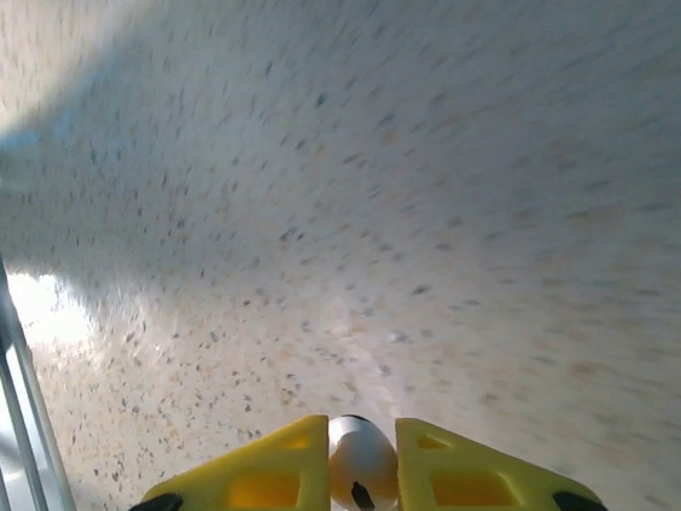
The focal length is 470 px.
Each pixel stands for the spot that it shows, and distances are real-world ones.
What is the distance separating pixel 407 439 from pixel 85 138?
215mm

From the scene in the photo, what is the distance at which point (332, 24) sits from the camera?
162mm

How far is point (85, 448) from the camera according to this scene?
20.7cm

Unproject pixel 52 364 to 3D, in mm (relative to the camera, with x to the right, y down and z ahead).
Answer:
(-136, 51, 224)

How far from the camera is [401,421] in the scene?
0.285ft

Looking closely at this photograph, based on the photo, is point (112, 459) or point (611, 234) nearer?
point (611, 234)

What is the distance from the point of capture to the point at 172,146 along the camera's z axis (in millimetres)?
196

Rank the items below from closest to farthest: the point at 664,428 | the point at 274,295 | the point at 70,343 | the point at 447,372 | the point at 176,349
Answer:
the point at 664,428
the point at 447,372
the point at 274,295
the point at 176,349
the point at 70,343

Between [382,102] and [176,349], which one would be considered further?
[176,349]

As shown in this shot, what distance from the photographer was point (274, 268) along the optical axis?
0.540 feet

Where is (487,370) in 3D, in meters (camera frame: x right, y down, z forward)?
(0.040, 0.031, 0.126)

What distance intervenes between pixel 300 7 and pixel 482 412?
0.482ft

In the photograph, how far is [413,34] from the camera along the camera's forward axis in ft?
0.479

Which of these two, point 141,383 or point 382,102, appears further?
point 141,383

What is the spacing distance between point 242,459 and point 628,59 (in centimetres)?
12.6

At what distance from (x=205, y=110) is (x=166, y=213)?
0.044m

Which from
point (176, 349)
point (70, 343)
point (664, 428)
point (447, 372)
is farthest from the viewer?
point (70, 343)

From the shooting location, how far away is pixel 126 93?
213mm

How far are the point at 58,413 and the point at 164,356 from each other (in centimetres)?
7.6

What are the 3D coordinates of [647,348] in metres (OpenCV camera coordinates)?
(0.073, 0.022, 0.108)

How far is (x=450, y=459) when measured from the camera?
0.071 meters

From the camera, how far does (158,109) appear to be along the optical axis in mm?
202

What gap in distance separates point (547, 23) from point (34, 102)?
0.815 ft
